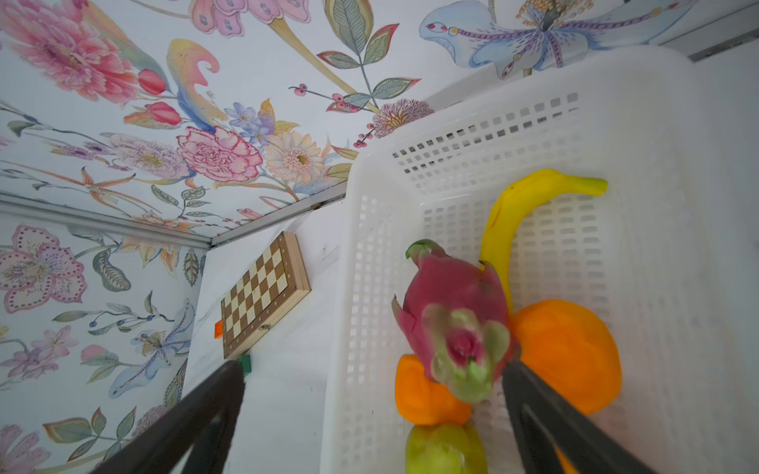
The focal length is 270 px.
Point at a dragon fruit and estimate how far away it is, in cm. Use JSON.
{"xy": [452, 318], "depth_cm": 18.0}
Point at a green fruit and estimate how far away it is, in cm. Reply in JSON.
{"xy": [444, 448], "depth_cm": 20.3}
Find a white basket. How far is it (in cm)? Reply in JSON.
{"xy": [620, 252], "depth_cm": 22.2}
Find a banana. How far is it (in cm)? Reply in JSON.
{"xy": [546, 183], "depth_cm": 23.7}
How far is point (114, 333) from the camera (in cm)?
64.2
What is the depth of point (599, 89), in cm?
18.7
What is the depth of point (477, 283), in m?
0.195
